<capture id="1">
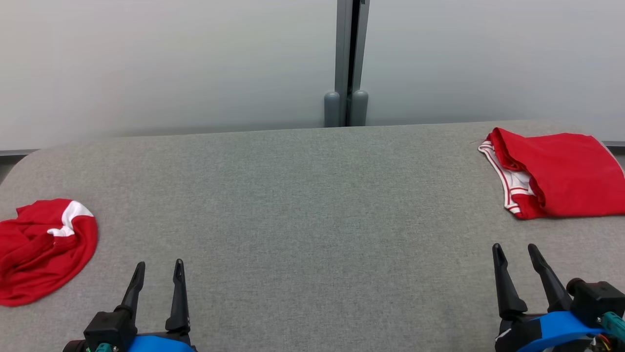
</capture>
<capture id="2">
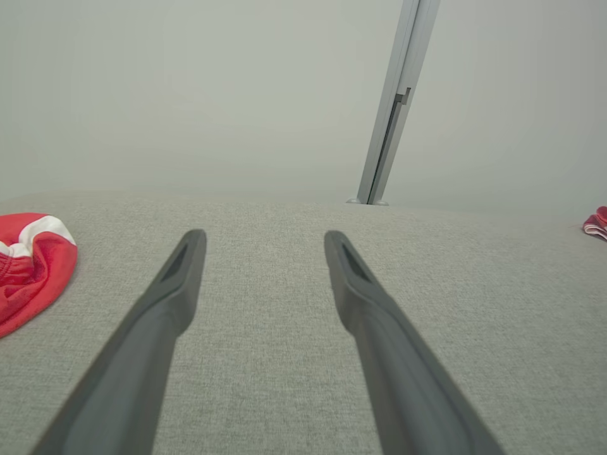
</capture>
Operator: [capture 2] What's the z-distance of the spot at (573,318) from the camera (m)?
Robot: 0.289
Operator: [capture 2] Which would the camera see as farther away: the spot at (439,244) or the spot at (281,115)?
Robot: spot at (281,115)
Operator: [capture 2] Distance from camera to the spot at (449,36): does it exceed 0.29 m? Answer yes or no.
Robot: yes
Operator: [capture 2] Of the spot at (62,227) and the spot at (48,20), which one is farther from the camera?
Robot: spot at (48,20)
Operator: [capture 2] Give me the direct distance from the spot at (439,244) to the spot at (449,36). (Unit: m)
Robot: 0.482
